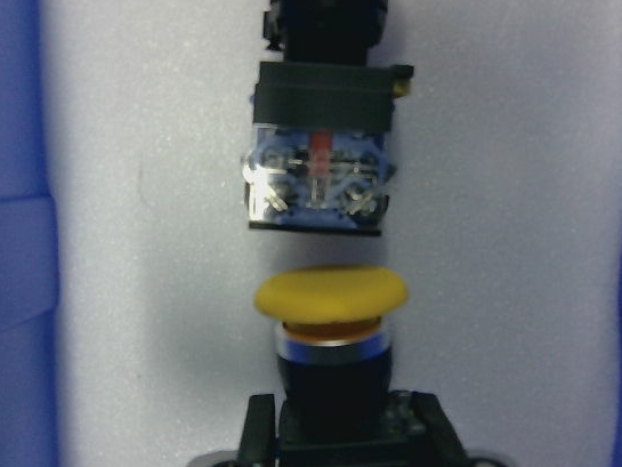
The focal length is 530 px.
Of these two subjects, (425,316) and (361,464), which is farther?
(425,316)

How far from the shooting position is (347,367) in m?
0.129

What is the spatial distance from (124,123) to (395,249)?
8.7 cm

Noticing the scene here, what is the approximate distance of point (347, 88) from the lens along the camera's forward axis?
12.3 centimetres

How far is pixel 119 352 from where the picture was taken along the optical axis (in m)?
0.160

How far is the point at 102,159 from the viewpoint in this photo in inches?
6.05

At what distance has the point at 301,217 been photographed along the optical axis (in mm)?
127

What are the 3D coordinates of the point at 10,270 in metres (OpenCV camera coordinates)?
(-0.076, 0.009, 0.134)

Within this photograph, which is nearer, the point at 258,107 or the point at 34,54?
the point at 258,107

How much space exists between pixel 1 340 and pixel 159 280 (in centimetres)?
4.3

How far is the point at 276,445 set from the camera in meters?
0.127

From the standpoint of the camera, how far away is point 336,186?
126mm

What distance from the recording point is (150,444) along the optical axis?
0.163m

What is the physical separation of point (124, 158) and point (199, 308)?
0.049m

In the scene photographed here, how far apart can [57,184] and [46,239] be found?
17mm

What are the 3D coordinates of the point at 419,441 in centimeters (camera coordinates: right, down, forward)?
(2.6, 5.0, 12.8)

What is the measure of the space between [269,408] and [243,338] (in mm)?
28

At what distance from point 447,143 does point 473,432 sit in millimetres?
90

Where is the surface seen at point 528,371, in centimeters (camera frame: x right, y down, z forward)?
(6.7, 4.3, 16.4)

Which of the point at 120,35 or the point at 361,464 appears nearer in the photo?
the point at 361,464

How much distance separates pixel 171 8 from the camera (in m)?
0.149
